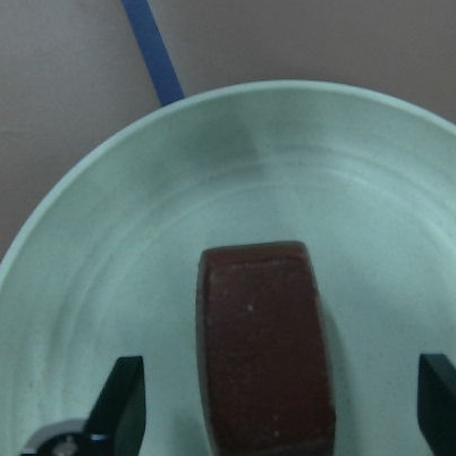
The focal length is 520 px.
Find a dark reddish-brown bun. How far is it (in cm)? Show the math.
Position in the image: (266, 342)
Endpoints: (199, 361), (325, 345)
Size in the image = sqrt((325 - 199)^2 + (361 - 345)^2) = 127 px
True size ≈ 3.4 cm
Distance = focal length * true size / size in the image = 520 * 3.4 / 127 = 13.9 cm
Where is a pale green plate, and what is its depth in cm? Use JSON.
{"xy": [382, 208], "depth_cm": 19.1}
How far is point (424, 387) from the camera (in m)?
0.144
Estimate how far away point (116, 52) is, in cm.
20.9
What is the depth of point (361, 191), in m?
0.192
